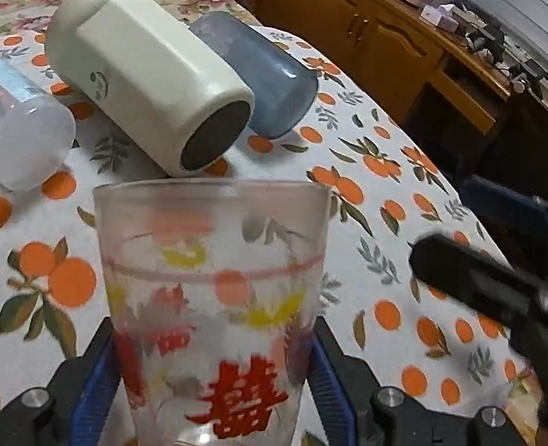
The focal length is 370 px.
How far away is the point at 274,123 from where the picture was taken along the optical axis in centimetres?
25.9

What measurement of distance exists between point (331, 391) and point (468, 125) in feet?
4.944

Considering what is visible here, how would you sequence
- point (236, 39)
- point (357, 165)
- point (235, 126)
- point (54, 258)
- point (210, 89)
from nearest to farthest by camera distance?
1. point (54, 258)
2. point (210, 89)
3. point (235, 126)
4. point (236, 39)
5. point (357, 165)

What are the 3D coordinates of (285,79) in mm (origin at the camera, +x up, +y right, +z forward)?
(99, 10, 243)

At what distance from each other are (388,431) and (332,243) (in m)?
0.173

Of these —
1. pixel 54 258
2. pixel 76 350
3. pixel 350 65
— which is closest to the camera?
pixel 76 350

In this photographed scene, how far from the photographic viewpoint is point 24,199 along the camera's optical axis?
17.1 cm

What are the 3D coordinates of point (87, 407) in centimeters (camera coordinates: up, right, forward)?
(-4.4, -4.3, 7.1)

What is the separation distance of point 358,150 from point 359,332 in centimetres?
17.8

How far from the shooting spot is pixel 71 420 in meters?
0.063

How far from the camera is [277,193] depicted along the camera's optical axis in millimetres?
80

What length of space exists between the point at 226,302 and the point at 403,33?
1495 mm

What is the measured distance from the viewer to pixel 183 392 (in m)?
0.081

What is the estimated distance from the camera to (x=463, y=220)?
1.072ft

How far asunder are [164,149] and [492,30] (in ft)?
5.023

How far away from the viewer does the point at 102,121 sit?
230 millimetres

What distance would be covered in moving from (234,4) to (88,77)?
1.198 meters

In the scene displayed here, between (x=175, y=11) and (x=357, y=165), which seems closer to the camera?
(x=357, y=165)

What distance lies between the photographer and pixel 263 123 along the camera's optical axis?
25.5 centimetres

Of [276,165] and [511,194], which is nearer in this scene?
[511,194]

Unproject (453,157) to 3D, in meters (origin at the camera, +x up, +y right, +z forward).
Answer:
(0.274, 0.767, 1.415)

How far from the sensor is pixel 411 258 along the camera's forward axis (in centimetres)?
11.6

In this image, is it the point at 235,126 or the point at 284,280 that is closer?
the point at 284,280
